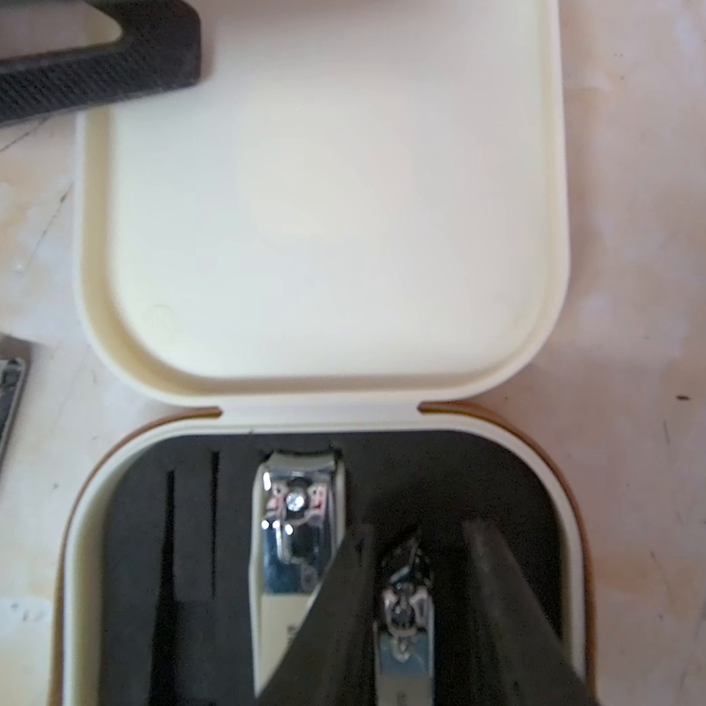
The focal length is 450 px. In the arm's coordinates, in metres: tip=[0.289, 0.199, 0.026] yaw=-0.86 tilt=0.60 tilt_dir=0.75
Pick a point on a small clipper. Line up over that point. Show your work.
Small clipper: pixel (406, 608)
Spot straight below the gripper: (414, 562)
Gap right in the picture ~ -0.001 m
Gap up in the picture ~ -0.009 m
Picture right, in the arm's axes = (cos(yaw), sin(yaw)) = (cos(-0.86), sin(-0.86)) = (0.652, -0.758)
Picture up, in the arm's axes = (-sin(yaw), cos(yaw)) = (0.758, 0.652)
Move = gap right * picture right + gap up * picture up = -0.001 * (0.652, -0.758) + (-0.009) * (0.758, 0.652) = (-0.007, -0.005) m
New position = tip + move = (0.289, 0.199) + (-0.007, -0.005) = (0.282, 0.194) m
Distance to move = sqrt((-0.007)**2 + (-0.005)**2) = 0.009 m
Lined up before moving (within 0.02 m)? 0.009 < 0.02, so yes
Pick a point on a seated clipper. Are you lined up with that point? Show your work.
Seated clipper: pixel (298, 524)
Spot straight below the gripper: (414, 562)
Gap right in the picture ~ -0.025 m
Gap up in the picture ~ 0.007 m
Picture right, in the arm's axes = (cos(yaw), sin(yaw)) = (cos(-0.86), sin(-0.86)) = (0.652, -0.758)
Picture up, in the arm's axes = (-sin(yaw), cos(yaw)) = (0.758, 0.652)
Move = gap right * picture right + gap up * picture up = -0.025 * (0.652, -0.758) + 0.007 * (0.758, 0.652) = (-0.011, 0.024) m
New position = tip + move = (0.289, 0.199) + (-0.011, 0.024) = (0.278, 0.223) m
Distance to move = sqrt((-0.011)**2 + 0.024**2) = 0.026 m
Lined up (within 0.02 m)? 0.026 >= 0.02, so no
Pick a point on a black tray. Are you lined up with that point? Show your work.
Black tray: pixel (136, 541)
Spot straight below the gripper: (414, 562)
Gap right in the picture ~ -0.065 m
Gap up in the picture ~ 0.001 m
Picture right, in the arm's axes = (cos(yaw), sin(yaw)) = (cos(-0.86), sin(-0.86)) = (0.652, -0.758)
Picture up, in the arm's axes = (-sin(yaw), cos(yaw)) = (0.758, 0.652)
Move = gap right * picture right + gap up * picture up = -0.065 * (0.652, -0.758) + 0.001 * (0.758, 0.652) = (-0.042, 0.050) m
New position = tip + move = (0.289, 0.199) + (-0.042, 0.050) = (0.247, 0.249) m
Distance to move = sqrt((-0.042)**2 + 0.050**2) = 0.065 m
Lined up (within 0.02 m)? 0.065 >= 0.02, so no
